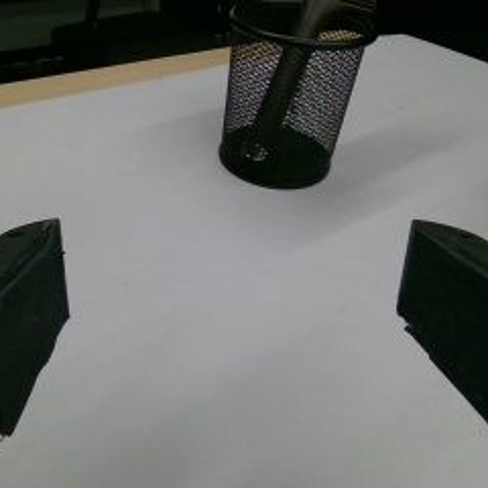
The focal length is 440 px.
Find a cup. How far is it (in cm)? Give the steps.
Position in the image: (297, 104)
Opposite edges: (229, 86), (348, 96)
Size in the image = sqrt((348 - 229)**2 + (96 - 86)**2) = 119 px
True size ~ 7.5 cm
Depth = focal length * true size / size in the image = 440 * 7.5 / 119 = 27.7 cm
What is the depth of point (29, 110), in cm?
36.4
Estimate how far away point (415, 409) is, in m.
0.188
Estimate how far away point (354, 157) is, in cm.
34.5
